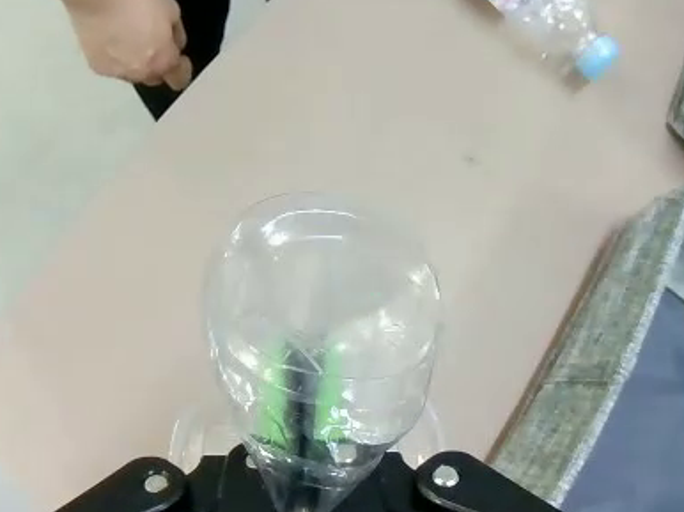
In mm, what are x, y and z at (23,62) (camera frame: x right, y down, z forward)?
(-807, -492, 1450)

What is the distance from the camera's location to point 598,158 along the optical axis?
43.1 cm

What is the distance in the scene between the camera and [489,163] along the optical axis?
1.370 ft

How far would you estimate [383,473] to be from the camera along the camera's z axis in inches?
4.42

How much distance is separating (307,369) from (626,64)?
467 millimetres

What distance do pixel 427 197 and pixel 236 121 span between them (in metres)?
0.132

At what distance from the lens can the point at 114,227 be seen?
367 millimetres

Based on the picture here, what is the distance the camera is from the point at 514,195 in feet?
1.347

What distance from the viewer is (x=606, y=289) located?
375 millimetres

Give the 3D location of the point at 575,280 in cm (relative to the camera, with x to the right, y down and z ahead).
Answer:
(14.9, 1.7, 39.2)

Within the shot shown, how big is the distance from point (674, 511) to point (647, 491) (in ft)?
0.082

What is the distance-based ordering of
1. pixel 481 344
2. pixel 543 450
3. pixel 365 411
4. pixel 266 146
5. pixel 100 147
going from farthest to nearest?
pixel 100 147, pixel 266 146, pixel 481 344, pixel 543 450, pixel 365 411

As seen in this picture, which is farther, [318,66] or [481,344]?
[318,66]

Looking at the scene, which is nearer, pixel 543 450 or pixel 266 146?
pixel 543 450

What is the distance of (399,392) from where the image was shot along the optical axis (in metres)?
0.111

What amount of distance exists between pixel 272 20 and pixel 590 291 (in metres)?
0.290

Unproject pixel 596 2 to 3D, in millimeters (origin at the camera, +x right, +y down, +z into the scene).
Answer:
(225, -213, 498)

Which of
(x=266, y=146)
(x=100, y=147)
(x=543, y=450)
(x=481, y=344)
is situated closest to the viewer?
(x=543, y=450)

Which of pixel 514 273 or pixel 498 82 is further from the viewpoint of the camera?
pixel 498 82

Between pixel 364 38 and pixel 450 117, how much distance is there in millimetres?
88

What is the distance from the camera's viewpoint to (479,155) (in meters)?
0.419

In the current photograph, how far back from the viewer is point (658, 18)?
0.503m

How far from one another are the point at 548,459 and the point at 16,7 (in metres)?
1.750
